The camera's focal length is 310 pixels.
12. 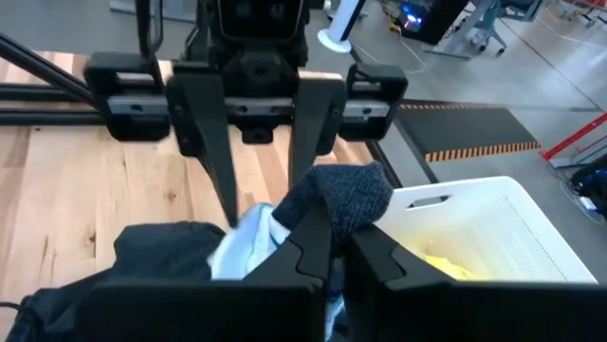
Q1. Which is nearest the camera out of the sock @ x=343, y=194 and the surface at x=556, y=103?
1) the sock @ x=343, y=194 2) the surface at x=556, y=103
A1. 1) the sock @ x=343, y=194

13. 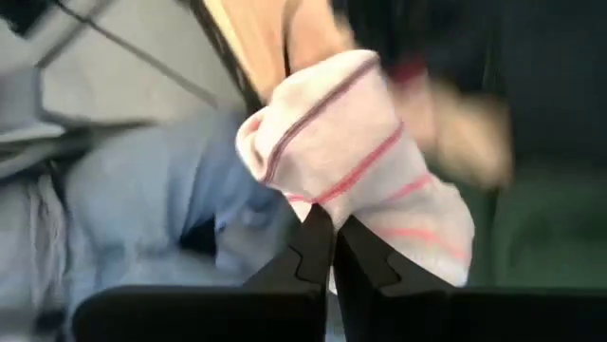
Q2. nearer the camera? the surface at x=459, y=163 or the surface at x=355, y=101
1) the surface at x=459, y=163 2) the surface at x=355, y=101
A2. 2) the surface at x=355, y=101

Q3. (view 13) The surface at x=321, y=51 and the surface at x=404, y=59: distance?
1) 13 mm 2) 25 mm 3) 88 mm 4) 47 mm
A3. 3) 88 mm

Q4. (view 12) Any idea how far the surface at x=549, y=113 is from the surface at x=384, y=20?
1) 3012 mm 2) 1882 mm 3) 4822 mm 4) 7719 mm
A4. 2) 1882 mm

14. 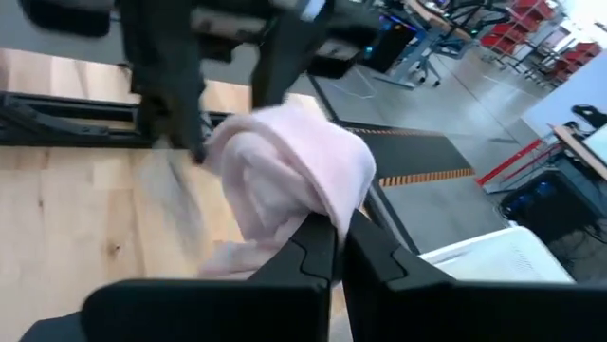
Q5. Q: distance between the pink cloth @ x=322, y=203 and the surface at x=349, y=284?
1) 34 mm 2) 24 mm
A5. 2) 24 mm

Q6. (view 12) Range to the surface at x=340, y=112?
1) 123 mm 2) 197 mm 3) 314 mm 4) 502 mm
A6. 2) 197 mm

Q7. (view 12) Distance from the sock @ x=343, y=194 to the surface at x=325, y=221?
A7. 12 mm

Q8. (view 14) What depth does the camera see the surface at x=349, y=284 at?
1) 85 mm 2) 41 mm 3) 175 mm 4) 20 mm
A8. 1) 85 mm

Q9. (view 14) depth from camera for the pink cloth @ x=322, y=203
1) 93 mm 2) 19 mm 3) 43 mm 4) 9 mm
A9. 1) 93 mm

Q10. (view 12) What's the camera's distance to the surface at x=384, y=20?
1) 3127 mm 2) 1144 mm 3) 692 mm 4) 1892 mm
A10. 1) 3127 mm

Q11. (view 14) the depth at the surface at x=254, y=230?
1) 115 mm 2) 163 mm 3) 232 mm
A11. 1) 115 mm

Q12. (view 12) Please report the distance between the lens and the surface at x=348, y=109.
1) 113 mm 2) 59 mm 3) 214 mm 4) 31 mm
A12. 3) 214 mm

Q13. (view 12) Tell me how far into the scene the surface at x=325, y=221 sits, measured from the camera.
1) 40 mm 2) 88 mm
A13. 2) 88 mm

